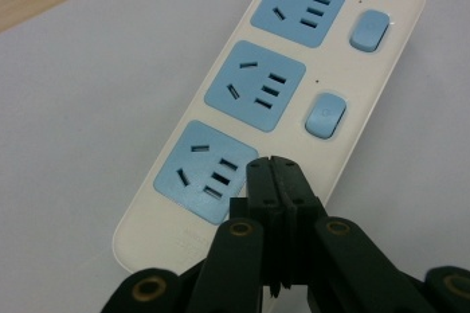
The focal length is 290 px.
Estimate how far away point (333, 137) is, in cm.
11.4
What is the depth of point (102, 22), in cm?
18.5
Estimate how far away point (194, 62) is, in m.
0.167
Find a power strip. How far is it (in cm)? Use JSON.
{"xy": [284, 104], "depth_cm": 12.0}
